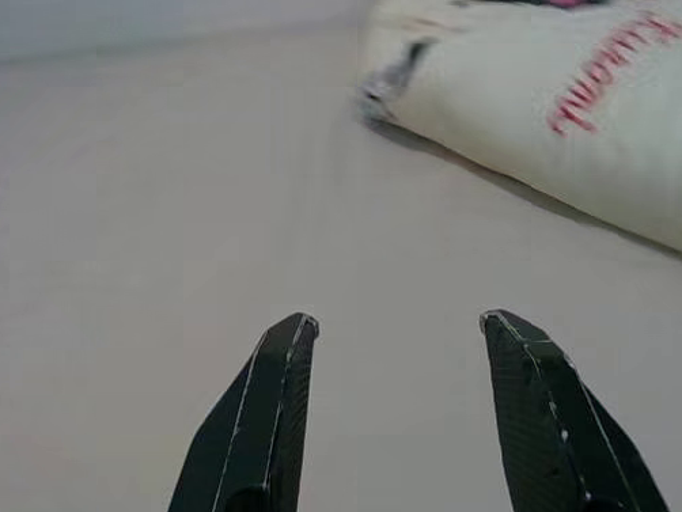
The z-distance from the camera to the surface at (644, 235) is 417mm.
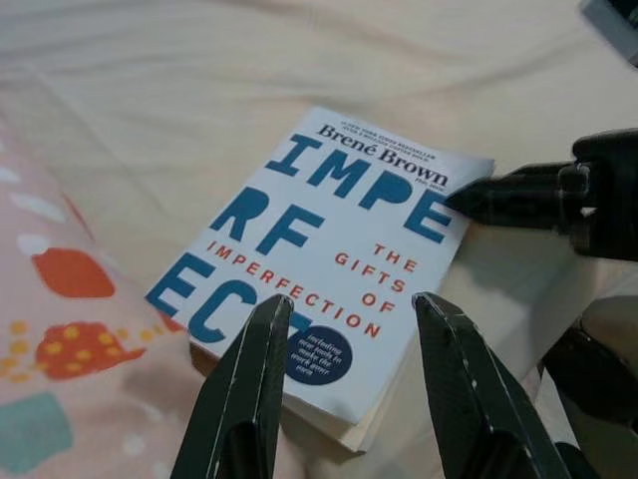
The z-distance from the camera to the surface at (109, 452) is 98mm.
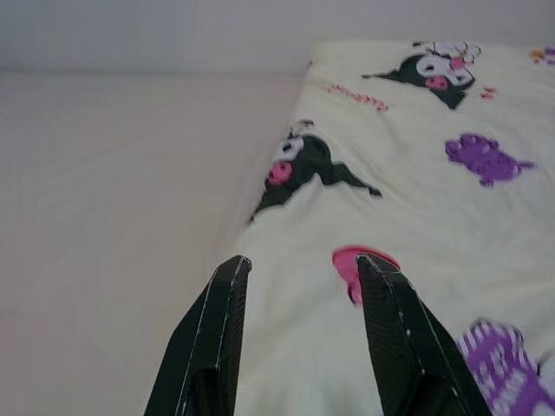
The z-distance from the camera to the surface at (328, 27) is 853mm.
